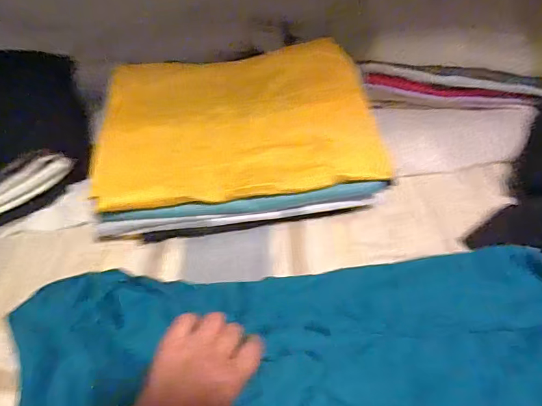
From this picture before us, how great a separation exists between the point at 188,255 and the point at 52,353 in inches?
6.89

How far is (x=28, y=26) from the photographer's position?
0.732 m

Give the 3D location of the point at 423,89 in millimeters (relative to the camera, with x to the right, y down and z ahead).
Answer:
(226, -170, 615)

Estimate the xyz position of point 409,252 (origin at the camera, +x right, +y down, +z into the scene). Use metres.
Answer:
(0.160, 0.058, 0.477)

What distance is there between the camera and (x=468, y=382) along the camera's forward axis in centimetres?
38.0

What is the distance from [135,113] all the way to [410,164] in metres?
0.401

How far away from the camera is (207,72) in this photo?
586 mm

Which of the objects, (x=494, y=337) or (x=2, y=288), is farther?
(x=2, y=288)

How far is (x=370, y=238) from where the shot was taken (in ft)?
1.627

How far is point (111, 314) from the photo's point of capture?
403 mm

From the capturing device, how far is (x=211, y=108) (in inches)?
21.66

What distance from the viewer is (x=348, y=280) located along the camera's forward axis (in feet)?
1.473

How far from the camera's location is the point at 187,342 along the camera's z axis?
340mm

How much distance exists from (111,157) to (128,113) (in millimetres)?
76

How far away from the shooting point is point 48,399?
355 millimetres

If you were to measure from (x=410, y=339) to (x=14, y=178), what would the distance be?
19.35 inches

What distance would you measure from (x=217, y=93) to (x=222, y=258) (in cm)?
23.8

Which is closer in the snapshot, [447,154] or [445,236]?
[445,236]

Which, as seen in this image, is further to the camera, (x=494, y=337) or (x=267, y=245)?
(x=267, y=245)

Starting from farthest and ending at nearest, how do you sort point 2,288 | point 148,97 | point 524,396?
point 148,97
point 2,288
point 524,396

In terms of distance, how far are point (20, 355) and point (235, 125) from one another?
1.182 ft

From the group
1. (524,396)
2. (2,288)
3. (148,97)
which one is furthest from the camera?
(148,97)

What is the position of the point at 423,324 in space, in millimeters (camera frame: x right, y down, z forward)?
(154, 123, 416)
